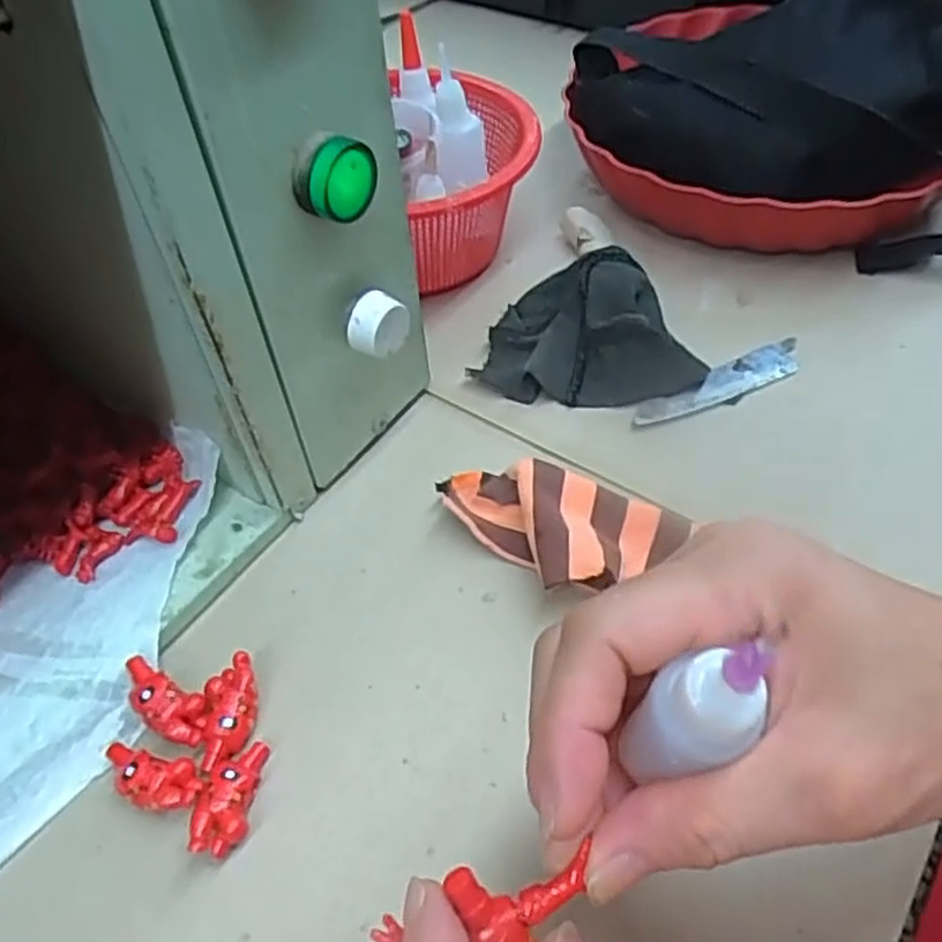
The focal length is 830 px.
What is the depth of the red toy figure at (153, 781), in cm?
29.3
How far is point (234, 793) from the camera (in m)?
0.282
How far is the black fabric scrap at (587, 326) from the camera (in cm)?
41.8
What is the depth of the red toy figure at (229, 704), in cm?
30.8
